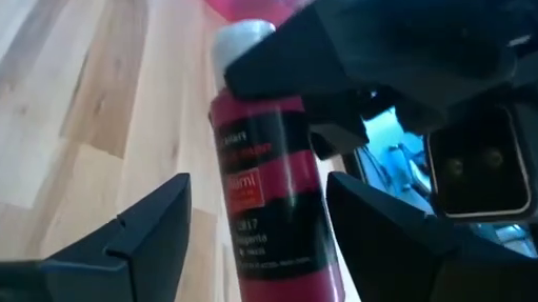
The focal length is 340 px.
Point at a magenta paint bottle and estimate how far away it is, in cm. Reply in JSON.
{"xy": [291, 283], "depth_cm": 10.1}
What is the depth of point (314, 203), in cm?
10.7
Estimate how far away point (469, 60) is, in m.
0.10
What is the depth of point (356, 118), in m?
0.16
